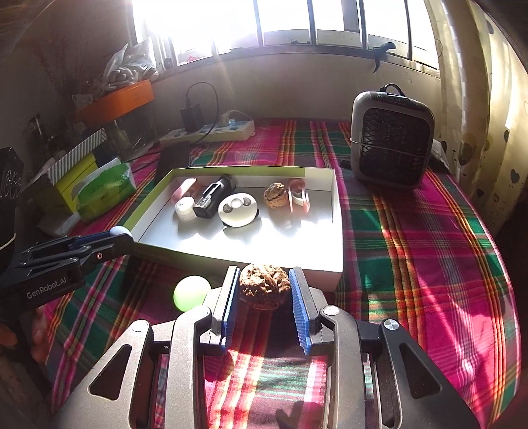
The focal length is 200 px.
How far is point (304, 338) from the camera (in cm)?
7.2
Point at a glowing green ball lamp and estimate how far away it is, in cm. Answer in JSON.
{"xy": [190, 293], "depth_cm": 14.6}
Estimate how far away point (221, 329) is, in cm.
7.2
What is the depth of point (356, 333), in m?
0.063
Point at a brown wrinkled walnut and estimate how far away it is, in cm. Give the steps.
Location: (264, 289)
Edges: (264, 311), (265, 264)
Apparent size = √((265 − 264)² + (311 − 264)²) = 47 px
Actual size ≈ 2.7 cm
Distance from the camera = focal length × actual size ÷ apparent size = 200 × 2.7 ÷ 47 = 11.5 cm
